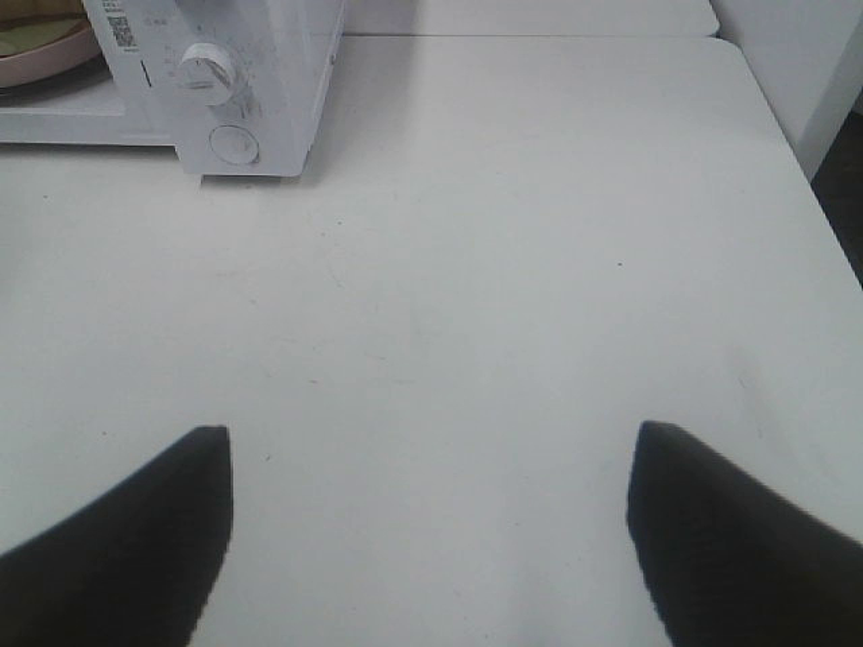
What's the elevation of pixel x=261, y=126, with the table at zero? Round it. Its height is 6 cm.
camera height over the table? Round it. The camera is at 35 cm.
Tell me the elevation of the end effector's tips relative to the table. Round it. The tips are 24 cm up.
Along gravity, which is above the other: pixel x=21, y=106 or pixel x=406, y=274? It's pixel x=21, y=106.
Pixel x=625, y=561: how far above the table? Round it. It's 0 cm up.
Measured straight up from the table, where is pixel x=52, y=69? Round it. It's 7 cm up.
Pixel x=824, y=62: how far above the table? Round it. Its height is 6 cm.
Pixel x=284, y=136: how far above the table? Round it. Its height is 6 cm.
